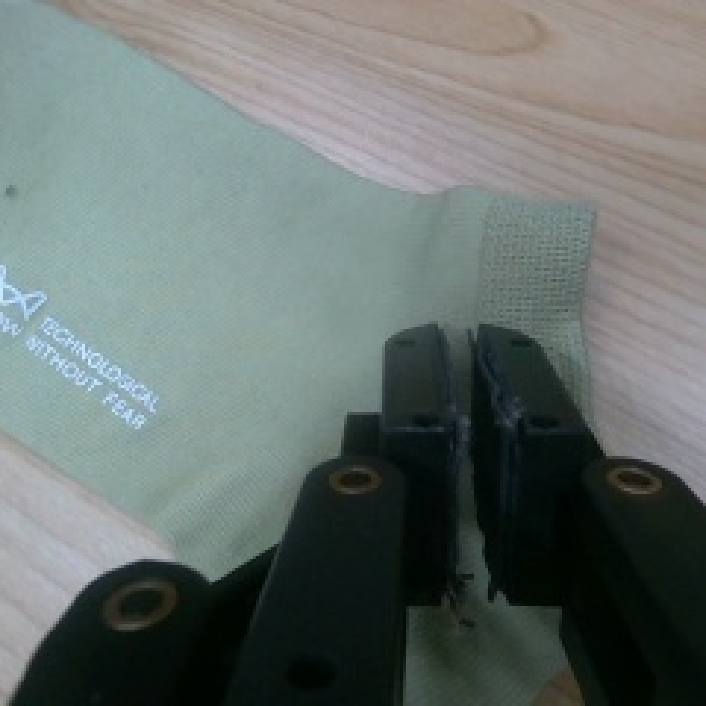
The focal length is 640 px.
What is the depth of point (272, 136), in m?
0.132
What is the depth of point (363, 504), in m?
0.067
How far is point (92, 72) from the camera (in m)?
0.139
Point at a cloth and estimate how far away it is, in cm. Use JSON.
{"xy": [122, 269], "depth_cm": 12.5}
